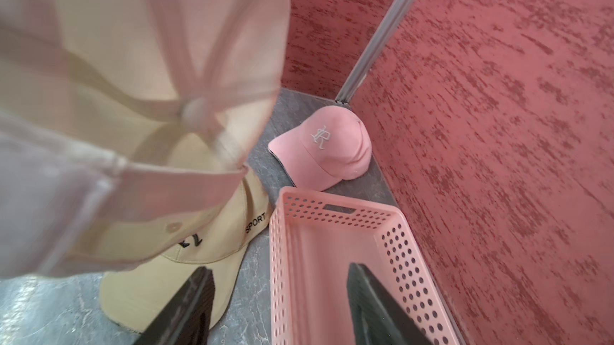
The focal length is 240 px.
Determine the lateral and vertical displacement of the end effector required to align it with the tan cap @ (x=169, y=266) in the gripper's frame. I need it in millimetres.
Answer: left 143 mm; down 186 mm
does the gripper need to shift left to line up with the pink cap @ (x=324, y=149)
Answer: no
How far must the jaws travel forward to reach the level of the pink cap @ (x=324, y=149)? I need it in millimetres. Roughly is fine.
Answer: 404 mm
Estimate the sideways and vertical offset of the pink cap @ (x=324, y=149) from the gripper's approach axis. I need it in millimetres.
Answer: right 99 mm; down 159 mm
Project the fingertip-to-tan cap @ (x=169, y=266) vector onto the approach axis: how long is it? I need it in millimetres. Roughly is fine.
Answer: 148 mm
